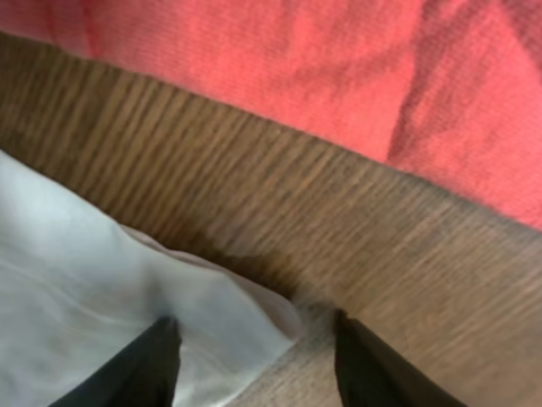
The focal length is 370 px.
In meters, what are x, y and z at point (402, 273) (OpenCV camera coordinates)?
(0.032, 0.017, 0.090)

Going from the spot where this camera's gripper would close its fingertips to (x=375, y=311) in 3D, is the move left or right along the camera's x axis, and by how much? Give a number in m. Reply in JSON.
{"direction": "right", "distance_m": 0.031}

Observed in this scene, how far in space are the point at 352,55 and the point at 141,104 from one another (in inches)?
1.54

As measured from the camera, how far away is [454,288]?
0.307ft

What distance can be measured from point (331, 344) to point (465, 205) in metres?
0.050

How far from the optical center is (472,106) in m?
0.061

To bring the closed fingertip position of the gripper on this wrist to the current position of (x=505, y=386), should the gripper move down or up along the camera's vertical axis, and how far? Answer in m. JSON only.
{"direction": "down", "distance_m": 0.020}

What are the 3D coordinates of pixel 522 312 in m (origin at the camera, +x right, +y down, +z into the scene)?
(0.066, 0.029, 0.099)

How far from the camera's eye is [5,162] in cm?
7.1

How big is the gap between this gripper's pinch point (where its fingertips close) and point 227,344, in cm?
0.8

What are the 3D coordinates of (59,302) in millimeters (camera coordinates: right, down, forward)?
(-52, 24, 88)

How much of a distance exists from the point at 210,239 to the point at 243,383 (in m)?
0.048

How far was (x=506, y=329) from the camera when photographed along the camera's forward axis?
101 mm

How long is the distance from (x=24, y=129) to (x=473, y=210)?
0.315 feet

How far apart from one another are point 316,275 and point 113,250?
0.157 ft

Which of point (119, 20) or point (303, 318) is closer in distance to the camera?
point (119, 20)

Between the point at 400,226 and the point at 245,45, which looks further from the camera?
the point at 400,226

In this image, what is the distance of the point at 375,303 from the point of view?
0.311 ft

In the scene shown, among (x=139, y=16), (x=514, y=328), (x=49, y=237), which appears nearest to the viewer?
(x=139, y=16)

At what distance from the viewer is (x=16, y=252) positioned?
0.080m

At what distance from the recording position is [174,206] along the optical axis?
0.258 ft

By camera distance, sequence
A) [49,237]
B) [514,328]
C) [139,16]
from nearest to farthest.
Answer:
[139,16]
[49,237]
[514,328]

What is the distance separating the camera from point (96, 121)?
0.069m

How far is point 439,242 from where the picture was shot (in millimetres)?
87

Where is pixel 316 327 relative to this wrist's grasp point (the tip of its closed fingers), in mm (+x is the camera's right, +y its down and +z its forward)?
(16, -2, 3)

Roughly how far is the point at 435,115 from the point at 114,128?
5.9 centimetres
